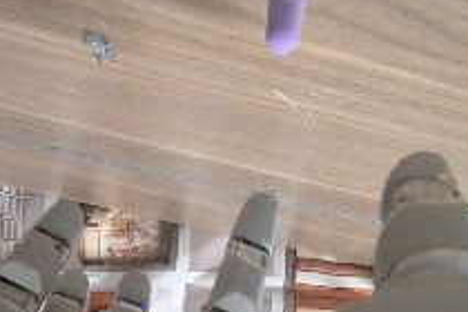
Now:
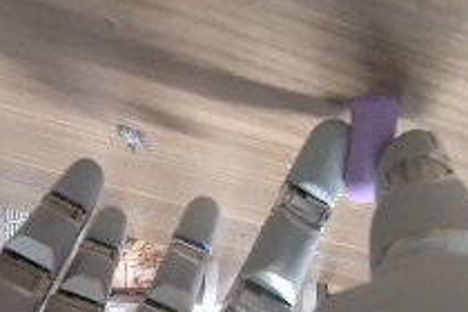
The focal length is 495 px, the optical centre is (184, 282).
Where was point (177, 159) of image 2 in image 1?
[141, 73]
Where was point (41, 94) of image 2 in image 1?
out of view
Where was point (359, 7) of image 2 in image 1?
out of view
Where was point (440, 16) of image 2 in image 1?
out of view
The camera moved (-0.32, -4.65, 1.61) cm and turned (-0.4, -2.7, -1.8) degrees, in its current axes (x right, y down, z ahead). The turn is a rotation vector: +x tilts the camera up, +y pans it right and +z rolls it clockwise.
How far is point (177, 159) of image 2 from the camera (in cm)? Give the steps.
In image 1: (141, 73)
Lens distortion: small, but non-square pixels can throw off triangulation
Depth ≈ 23.7 cm
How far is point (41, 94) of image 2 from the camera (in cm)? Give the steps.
In image 1: out of view, so can't triangulate
Depth ≈ 19.3 cm
